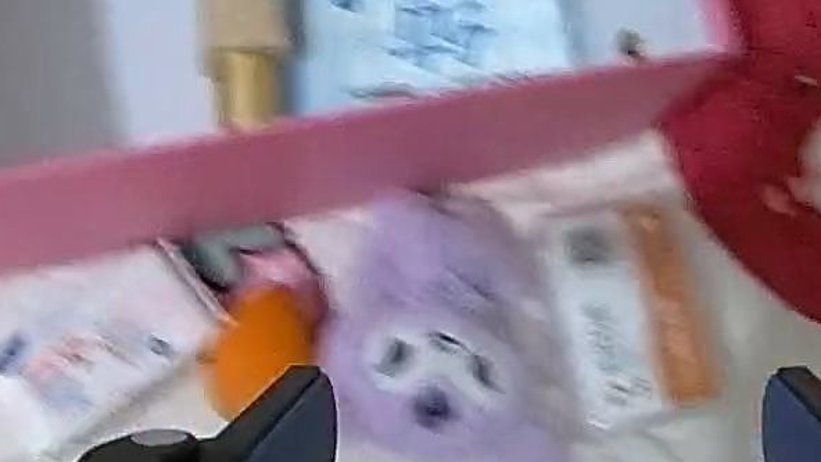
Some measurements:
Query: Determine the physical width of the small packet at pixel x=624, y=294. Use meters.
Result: 0.057m
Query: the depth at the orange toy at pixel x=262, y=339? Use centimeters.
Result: 35.3cm
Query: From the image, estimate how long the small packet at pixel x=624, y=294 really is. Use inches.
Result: 3.4in
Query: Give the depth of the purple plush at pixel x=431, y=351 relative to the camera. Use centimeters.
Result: 35.9cm
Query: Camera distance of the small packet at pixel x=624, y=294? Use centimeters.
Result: 39.6cm
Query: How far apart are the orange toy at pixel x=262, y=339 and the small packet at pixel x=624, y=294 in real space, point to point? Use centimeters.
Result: 13.7cm
